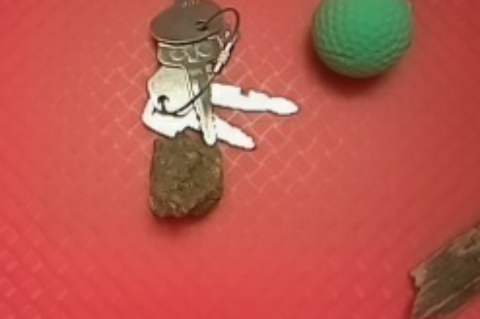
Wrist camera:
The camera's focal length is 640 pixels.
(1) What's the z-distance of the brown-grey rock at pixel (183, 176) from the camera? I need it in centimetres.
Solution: I'd say 29.0 centimetres.
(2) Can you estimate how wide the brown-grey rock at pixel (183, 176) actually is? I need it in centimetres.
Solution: I'd estimate 3.3 centimetres.
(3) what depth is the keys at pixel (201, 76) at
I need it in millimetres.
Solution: 301 millimetres from the camera.
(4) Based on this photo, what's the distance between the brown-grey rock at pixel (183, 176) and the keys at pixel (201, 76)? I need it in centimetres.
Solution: It comes to 4.9 centimetres.
